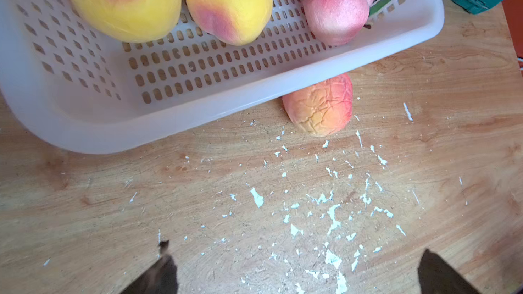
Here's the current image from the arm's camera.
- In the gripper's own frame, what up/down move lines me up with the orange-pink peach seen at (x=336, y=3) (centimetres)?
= 8.8 up
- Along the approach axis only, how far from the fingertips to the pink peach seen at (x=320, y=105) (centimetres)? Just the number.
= 15.0
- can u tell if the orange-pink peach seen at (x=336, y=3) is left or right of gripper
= right
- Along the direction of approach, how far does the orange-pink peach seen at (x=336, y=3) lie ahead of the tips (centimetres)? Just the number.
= 21.1
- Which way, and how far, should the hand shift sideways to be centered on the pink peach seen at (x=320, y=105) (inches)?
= 1.2 right
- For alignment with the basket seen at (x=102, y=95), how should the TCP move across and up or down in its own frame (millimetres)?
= 130 left, then 35 up
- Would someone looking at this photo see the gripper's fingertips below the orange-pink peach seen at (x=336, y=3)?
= yes
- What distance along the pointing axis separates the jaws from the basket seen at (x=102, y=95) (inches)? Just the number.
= 3.8
